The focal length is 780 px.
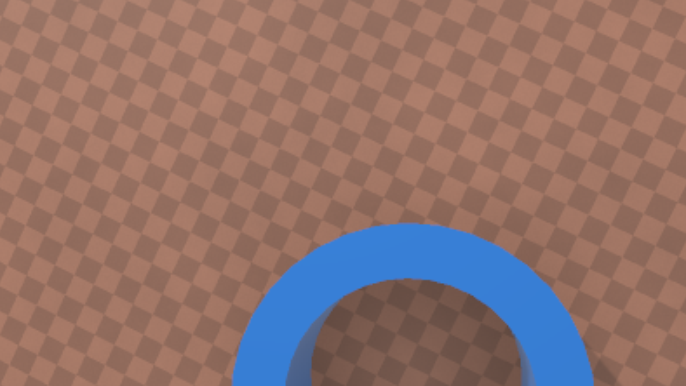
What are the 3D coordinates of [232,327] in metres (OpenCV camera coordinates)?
(-0.041, 0.050, 0.285)

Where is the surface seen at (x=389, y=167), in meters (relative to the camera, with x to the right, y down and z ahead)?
(0.017, -0.009, 0.281)

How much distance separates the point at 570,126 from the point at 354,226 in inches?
3.33

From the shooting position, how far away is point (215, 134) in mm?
289

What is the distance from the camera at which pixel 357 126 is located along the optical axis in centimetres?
28.3

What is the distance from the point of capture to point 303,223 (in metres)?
0.284

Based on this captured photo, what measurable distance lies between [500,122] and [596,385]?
0.099m

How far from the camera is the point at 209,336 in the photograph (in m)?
0.286

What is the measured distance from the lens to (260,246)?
11.24 inches

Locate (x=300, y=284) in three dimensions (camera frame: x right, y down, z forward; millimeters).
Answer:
(-13, 28, 234)

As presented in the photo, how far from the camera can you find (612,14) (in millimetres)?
273

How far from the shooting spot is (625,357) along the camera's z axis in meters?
0.267

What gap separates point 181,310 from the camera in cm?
28.8

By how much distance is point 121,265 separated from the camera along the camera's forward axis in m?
0.292
